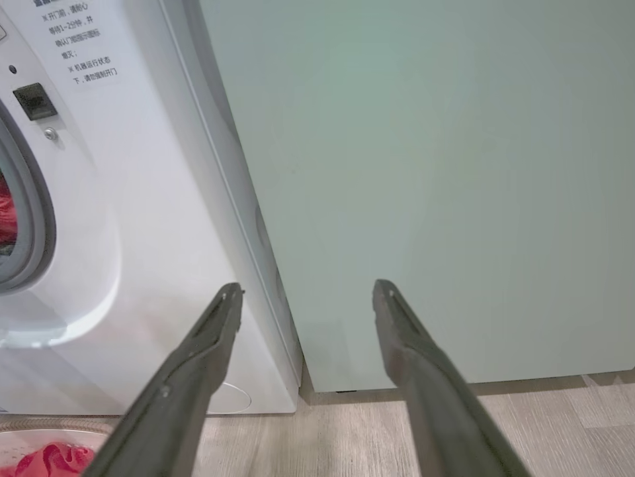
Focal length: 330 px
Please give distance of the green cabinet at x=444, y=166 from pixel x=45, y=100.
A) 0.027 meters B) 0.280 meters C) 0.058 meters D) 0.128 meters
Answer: B
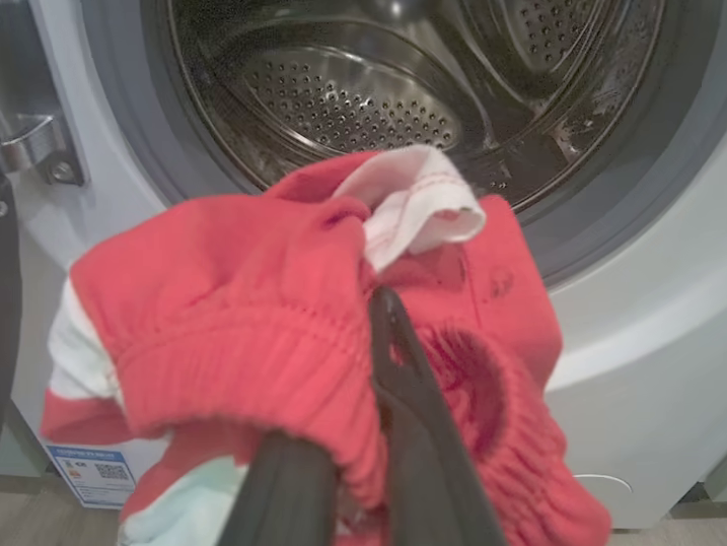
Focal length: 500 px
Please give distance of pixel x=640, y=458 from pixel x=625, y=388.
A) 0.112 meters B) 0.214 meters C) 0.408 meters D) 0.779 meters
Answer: A
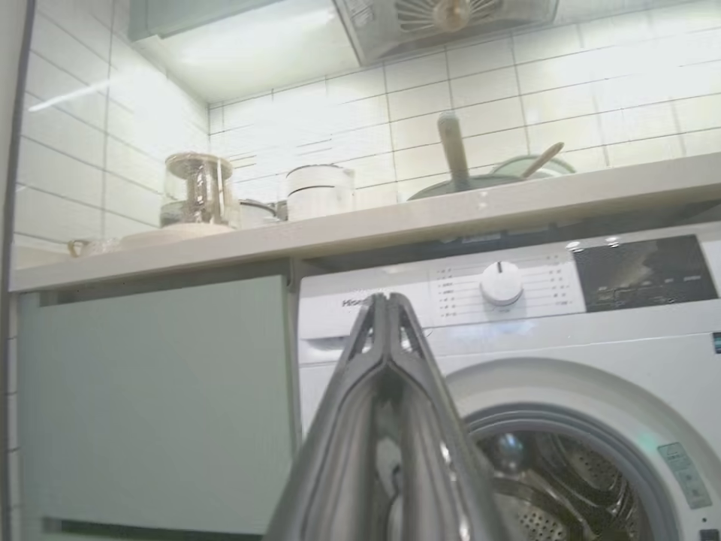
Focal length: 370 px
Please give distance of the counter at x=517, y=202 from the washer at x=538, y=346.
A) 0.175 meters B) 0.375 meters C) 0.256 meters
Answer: A
